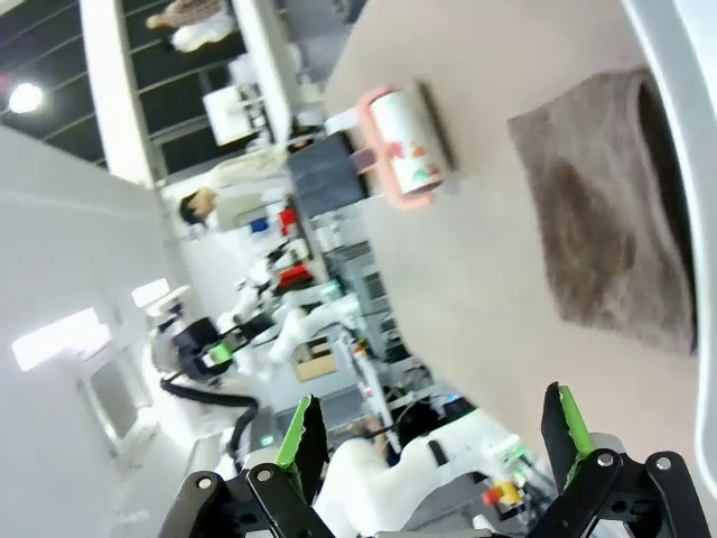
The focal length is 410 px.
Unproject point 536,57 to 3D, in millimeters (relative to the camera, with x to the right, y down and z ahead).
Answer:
(123, -149, 226)

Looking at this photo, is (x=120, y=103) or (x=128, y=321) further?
(x=120, y=103)

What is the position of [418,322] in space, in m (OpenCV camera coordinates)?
(0.120, 0.075, 0.734)

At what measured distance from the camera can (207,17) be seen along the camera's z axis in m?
4.028

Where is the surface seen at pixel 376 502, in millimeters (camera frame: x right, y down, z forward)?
(43, 385, 640)

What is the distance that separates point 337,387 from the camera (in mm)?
5514

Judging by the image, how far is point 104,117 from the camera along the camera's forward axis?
4781 mm

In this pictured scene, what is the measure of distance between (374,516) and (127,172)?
587.6 cm

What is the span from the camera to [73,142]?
454.3cm

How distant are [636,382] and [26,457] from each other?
2.286 meters

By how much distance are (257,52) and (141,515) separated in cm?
285.0

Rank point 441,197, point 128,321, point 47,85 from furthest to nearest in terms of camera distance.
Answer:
1. point 47,85
2. point 128,321
3. point 441,197

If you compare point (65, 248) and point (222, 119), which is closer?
point (65, 248)

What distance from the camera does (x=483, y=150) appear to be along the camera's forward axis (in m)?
0.339

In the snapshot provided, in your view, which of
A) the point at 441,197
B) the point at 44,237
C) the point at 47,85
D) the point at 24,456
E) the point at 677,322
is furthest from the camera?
the point at 47,85

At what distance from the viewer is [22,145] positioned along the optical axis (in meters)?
2.181

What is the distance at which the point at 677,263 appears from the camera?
0.573ft

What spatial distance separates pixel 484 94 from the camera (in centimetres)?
30.2

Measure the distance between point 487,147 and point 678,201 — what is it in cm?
18.9

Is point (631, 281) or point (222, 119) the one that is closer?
point (631, 281)

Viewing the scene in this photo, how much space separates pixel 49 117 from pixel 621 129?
21.037 feet

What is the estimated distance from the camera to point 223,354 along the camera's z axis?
56.2cm

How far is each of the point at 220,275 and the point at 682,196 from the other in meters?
5.908
